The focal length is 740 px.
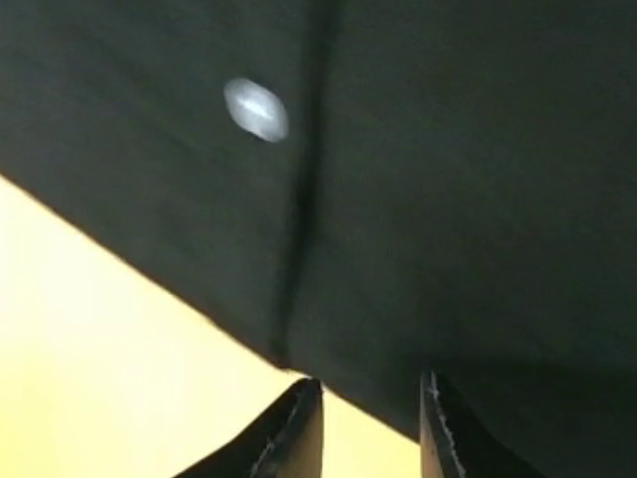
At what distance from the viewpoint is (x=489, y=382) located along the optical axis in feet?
0.538

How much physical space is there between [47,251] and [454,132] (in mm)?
177

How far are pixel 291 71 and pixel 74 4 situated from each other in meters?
0.080

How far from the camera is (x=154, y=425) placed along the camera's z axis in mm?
266

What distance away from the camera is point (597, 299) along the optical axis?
0.146m

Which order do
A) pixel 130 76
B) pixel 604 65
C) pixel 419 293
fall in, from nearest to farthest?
pixel 604 65
pixel 419 293
pixel 130 76

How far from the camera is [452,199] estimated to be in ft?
0.528

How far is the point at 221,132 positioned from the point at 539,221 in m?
0.089

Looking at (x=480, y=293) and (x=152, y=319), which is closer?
(x=480, y=293)

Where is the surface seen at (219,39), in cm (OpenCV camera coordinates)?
(-2.4, -4.9, 18.9)

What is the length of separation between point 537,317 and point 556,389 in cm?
1.6

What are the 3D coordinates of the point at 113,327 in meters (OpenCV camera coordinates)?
(-0.071, 0.031, 0.265)

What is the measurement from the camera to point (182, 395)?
0.252 metres

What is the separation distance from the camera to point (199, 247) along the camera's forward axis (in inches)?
8.48

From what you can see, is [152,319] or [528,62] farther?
[152,319]

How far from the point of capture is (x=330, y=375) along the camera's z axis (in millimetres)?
194

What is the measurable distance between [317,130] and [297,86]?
1.1 cm

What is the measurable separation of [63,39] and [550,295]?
16.1cm

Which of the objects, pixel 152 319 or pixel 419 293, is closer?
pixel 419 293

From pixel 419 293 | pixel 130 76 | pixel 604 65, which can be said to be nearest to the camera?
pixel 604 65

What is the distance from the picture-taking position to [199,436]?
0.252 m

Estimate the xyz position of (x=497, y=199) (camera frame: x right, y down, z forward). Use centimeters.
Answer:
(3.8, -0.8, 15.5)

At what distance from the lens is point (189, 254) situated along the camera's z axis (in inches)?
8.63
